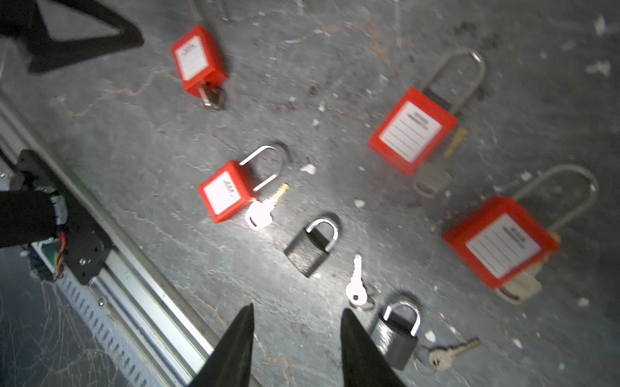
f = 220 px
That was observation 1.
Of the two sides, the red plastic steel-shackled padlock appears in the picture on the right.
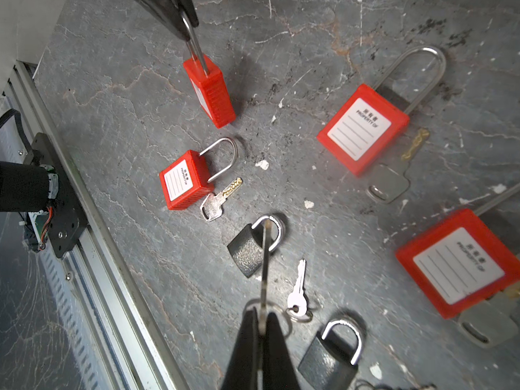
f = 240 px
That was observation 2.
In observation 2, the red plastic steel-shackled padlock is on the right.
